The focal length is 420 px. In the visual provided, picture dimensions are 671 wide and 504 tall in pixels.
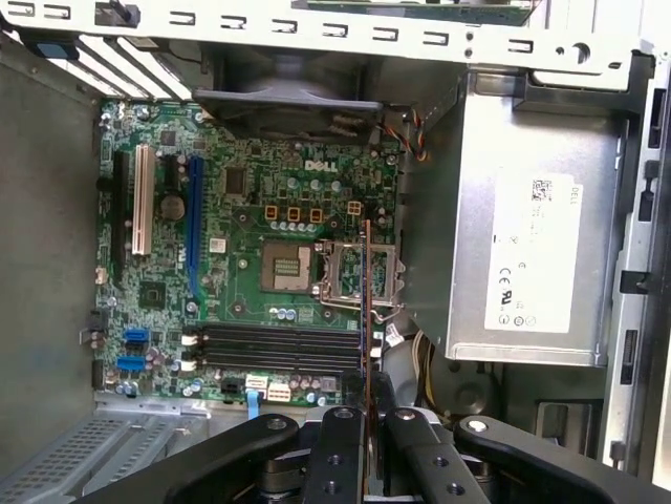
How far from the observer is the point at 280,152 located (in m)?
0.34

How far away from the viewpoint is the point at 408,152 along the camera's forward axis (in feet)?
1.13

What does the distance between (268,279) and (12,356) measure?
0.18 m

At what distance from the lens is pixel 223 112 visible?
0.23m

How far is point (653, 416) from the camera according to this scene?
0.634ft

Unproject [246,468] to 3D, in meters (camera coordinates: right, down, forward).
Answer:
(-0.021, 0.050, 0.096)

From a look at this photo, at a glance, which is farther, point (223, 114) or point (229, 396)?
point (229, 396)

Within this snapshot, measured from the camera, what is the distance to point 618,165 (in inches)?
7.86

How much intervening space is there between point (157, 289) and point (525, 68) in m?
0.30

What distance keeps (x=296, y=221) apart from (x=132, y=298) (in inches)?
6.00

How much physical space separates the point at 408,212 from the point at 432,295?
114 millimetres

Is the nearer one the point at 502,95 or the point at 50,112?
the point at 502,95

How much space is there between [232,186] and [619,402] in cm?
29.2

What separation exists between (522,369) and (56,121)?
0.40 meters

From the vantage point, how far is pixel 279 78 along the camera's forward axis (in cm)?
19.6

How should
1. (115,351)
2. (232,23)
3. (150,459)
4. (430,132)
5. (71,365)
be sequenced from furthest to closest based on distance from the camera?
(115,351)
(71,365)
(150,459)
(430,132)
(232,23)

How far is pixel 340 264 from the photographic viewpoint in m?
0.34

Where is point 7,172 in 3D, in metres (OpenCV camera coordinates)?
(-0.200, -0.051, 0.249)

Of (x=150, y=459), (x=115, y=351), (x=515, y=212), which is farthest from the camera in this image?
(x=115, y=351)

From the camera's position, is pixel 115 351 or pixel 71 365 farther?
pixel 115 351

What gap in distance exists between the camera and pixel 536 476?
0.09 metres

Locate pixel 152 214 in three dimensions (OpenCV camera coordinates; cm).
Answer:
(-15.0, -3.4, 33.8)

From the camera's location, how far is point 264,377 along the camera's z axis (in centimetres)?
34.8
